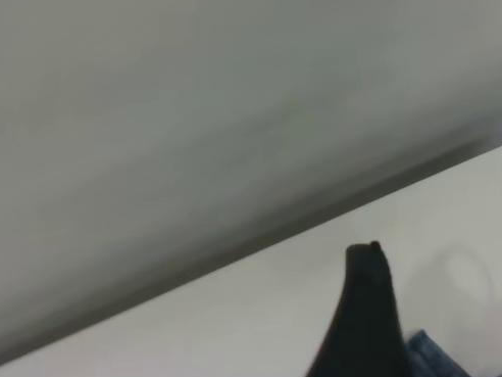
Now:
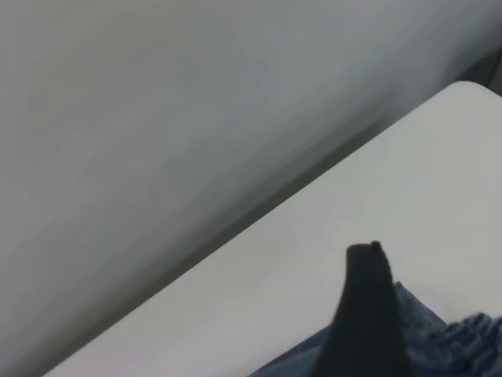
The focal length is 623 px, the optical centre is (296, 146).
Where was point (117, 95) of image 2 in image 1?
[229, 39]
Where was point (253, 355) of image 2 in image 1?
[307, 341]
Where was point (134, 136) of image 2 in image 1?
[234, 87]
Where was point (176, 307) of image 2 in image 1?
[236, 274]
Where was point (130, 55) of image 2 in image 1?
out of view
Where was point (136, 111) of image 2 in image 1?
[242, 61]
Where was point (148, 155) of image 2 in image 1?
[242, 111]
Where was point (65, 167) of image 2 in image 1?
[161, 104]
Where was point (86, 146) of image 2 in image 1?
[186, 87]
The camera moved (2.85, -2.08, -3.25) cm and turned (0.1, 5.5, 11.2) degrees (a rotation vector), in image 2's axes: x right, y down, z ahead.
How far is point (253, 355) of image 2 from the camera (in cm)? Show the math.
Same point in image 1: (307, 341)
Lens distortion: small
With the camera's turn undone = (307, 341) rotated by (-0.1, -5.5, -11.2) degrees = (285, 342)
Shift in x = 285 - 253 = 32 px
Pixels from centre = 285 - 296 = -11 px
Depth = (focal length * move right - pixels from centre * move ahead) / shift = (623 * 2.85 - (-11) * (-3.25)) / 32 = (1775.55 - 35.75) / 32 = 1739.8 / 32 = 54.4 cm
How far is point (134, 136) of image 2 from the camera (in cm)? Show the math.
Same point in image 1: (234, 87)
Lens distortion: small
With the camera's turn undone = (234, 87) rotated by (-0.1, -5.5, -11.2) degrees = (163, 106)
Shift in y = 106 - 136 = -30 px
Pixels from centre = 106 - 146 = -40 px
Depth = (focal length * move down - pixels from centre * move ahead) / shift = (623 * (-2.08) - (-40) * (-3.25)) / (-30) = (-1295.84 - 130) / (-30) = -1425.84 / (-30) = 47.5 cm
